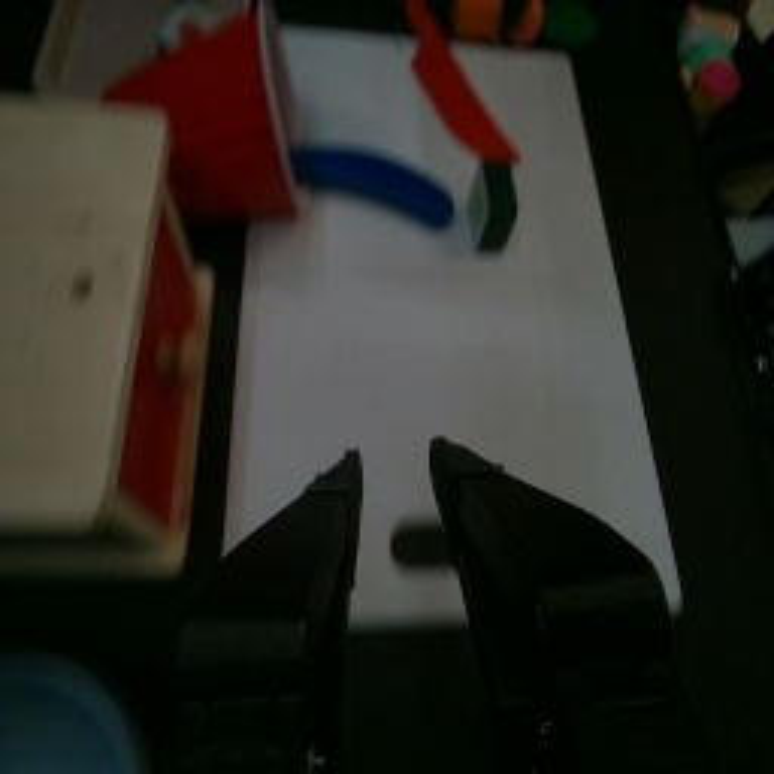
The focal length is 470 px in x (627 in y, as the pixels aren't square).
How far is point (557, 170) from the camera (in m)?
0.36
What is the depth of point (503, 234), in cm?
31.1
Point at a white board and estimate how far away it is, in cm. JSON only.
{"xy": [376, 331], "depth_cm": 29.3}
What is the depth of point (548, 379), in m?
0.29
